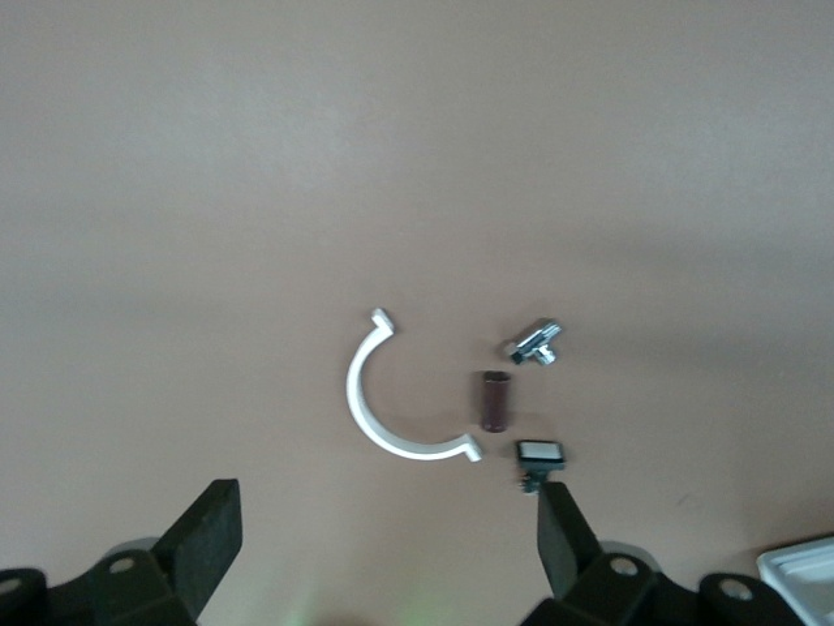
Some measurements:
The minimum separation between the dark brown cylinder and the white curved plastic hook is 19 millimeters.
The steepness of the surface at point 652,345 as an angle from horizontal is 0 deg.
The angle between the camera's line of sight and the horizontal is 75 deg.
